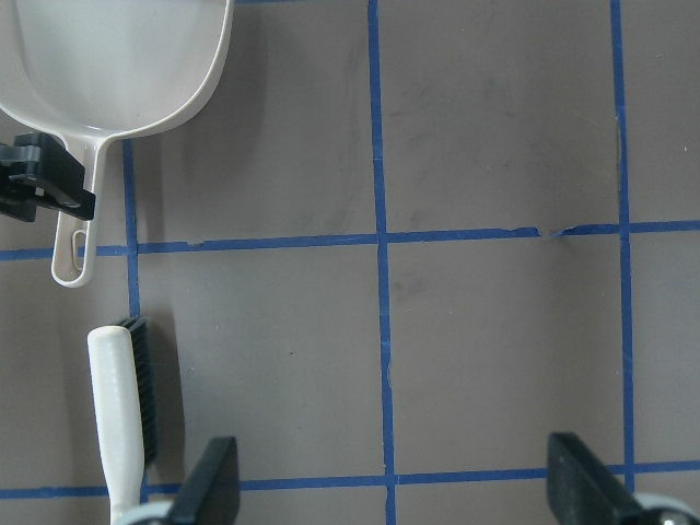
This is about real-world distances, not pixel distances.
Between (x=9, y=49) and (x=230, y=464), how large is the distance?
0.517 meters

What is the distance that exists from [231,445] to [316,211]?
0.366 metres

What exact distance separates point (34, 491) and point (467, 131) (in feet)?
1.828

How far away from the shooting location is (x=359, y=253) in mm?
493

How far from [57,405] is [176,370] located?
4.87 inches

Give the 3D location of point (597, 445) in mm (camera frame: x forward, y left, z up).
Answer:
(499, -239, -185)

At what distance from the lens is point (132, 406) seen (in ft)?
1.467

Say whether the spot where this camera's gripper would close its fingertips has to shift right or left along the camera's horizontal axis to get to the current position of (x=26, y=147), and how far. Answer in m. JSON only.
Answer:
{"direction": "left", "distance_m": 0.211}

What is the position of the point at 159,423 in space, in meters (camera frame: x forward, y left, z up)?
(0.498, 0.195, -0.163)

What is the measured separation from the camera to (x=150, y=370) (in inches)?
19.44

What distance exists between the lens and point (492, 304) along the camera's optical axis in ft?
1.624

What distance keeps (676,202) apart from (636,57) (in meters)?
0.147

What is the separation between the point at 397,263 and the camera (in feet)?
1.620

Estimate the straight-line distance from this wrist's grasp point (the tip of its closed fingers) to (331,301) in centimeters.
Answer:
33.8

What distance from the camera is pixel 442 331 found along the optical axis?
0.496 metres

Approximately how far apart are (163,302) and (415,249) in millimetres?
251

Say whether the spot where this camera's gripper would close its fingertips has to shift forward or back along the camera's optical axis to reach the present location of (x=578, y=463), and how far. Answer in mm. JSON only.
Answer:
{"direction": "back", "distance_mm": 33}

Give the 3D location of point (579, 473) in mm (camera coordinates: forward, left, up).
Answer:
(125, -55, -53)

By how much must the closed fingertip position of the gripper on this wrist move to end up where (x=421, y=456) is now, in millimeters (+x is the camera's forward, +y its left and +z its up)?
(340, -53, -135)

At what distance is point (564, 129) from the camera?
1.607 feet

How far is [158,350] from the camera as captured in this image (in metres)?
0.496

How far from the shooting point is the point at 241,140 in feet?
1.606
